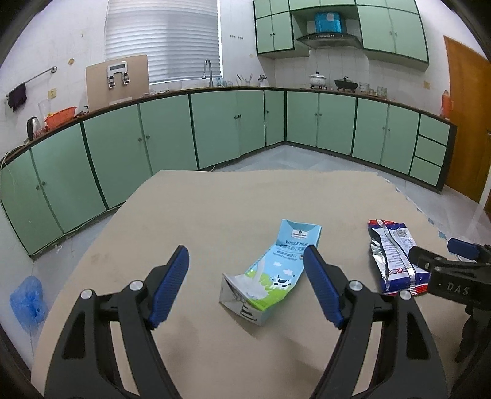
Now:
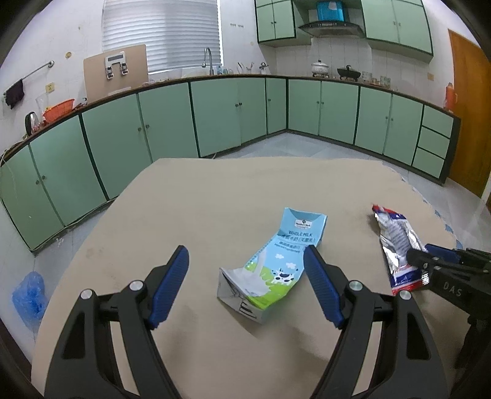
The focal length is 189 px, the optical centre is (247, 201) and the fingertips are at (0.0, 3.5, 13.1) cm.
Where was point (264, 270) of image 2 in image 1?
[263, 277]
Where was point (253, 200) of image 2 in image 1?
[252, 213]
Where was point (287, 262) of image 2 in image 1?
[284, 269]
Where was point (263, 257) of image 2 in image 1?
[262, 265]
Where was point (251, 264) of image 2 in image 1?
[251, 271]
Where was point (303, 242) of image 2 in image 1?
[299, 250]
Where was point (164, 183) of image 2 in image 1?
[167, 195]
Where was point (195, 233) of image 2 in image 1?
[196, 241]
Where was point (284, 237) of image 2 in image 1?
[282, 246]
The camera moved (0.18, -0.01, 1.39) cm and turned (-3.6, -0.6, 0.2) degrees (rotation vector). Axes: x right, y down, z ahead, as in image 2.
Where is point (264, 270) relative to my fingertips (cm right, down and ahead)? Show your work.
Match in image 1: (263, 277)
Lens distortion: small
Without the rotation = (263, 277) rotated by (3.6, 0.6, -0.2) degrees = (265, 264)
Shift in y = 264 − 270 = -6 px, too small to triangulate
Depth by eye ≈ 15.4 cm
Right of the camera ≈ 1.5 cm
Down from the camera ≈ 5.9 cm
Offset = (right, down, depth) − fingertips = (1.5, 5.9, 15.4) − (0.0, 3.5, 13.1) = (1.5, 2.4, 2.3) cm
If I closed now, would that point be between the fingertips? no
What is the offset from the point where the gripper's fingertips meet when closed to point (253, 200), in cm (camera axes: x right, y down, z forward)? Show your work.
Match in image 1: (252, 213)
Lens distortion: small
Without the rotation = (252, 213) rotated by (3.6, 0.6, -0.2) degrees = (254, 201)
Shift in x = 254 − 253 = 1 px, too small to triangulate
Depth by eye ≈ 26.9 cm
Right of the camera = (x − centre x) × depth / focal length = (253 − 247) × 26.9 / 189 = 0.9 cm
Down from the camera = (y − centre y) × depth / focal length = (200 − 201) × 26.9 / 189 = -0.1 cm
Offset = (right, down, depth) − fingertips = (0.9, -0.1, 26.9) − (0.0, 3.5, 13.1) = (0.9, -3.6, 13.8) cm
If I closed now, would that point be between the fingertips? no
